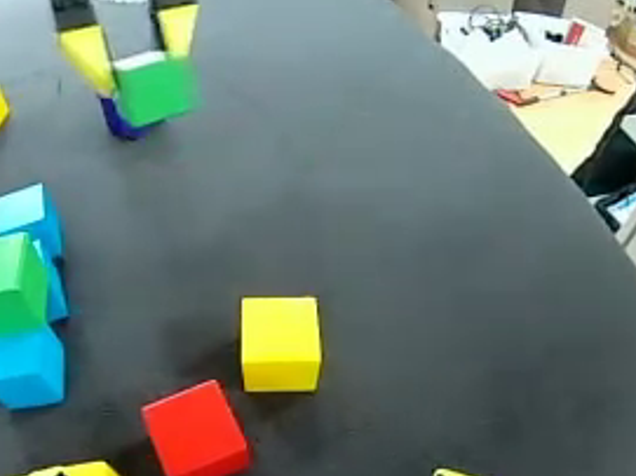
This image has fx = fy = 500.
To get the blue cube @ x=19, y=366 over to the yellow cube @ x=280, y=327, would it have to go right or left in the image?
right
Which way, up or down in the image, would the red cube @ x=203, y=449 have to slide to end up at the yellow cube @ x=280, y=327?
up
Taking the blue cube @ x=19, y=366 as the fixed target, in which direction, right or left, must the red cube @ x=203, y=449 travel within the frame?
left
